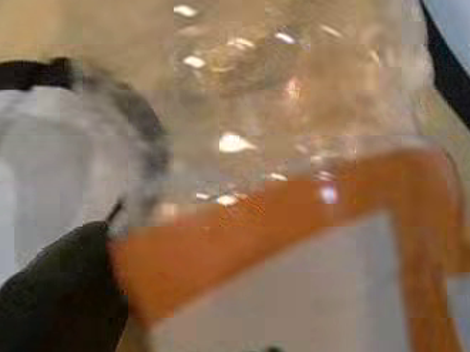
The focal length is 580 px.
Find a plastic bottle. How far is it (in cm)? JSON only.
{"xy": [295, 264], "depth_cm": 6.8}
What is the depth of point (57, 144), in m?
0.112
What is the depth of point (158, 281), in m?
0.071
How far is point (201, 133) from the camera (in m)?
0.077
